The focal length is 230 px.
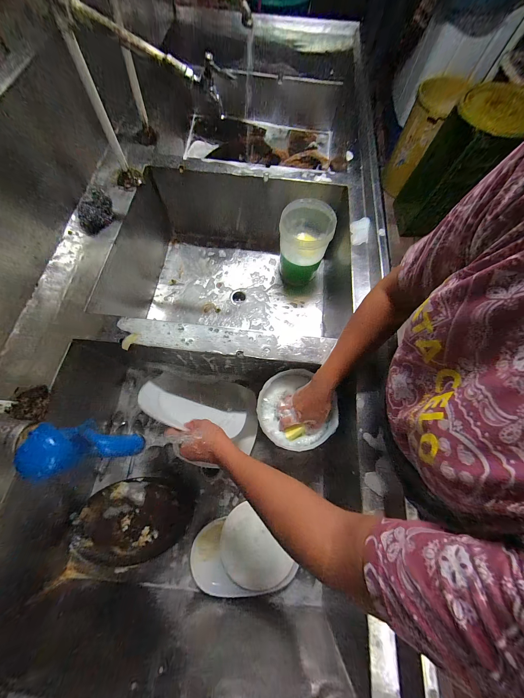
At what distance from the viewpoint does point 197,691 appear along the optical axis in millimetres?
330

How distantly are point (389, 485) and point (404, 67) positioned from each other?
2.389 metres

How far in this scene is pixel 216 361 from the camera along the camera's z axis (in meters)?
0.536

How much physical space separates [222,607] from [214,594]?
1.28 inches

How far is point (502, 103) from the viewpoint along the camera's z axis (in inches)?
54.83

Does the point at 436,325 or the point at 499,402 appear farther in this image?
the point at 436,325

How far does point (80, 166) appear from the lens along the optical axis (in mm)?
607

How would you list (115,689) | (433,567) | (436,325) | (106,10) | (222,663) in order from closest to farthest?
(433,567) < (436,325) < (115,689) < (222,663) < (106,10)

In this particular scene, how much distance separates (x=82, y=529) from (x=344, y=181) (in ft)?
3.739

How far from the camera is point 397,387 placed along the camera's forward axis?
0.306 m

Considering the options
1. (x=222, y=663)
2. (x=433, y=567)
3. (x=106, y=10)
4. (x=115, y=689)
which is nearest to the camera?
(x=433, y=567)

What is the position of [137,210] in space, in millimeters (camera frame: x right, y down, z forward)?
(-416, -462, 767)

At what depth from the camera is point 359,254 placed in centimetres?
59.1

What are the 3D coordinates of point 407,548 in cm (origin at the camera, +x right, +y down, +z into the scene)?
(12.2, 16.7, 19.2)

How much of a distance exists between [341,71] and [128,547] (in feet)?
6.122

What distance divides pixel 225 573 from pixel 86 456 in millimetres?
556

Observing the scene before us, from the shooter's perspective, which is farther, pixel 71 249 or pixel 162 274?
pixel 162 274

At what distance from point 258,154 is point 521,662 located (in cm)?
132.5

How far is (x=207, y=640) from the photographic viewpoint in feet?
1.361

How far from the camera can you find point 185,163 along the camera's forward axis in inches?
27.35

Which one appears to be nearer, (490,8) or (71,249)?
(71,249)

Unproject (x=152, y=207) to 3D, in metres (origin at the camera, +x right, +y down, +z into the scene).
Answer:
(-0.370, -0.479, 0.778)

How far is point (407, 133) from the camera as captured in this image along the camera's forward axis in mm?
1695
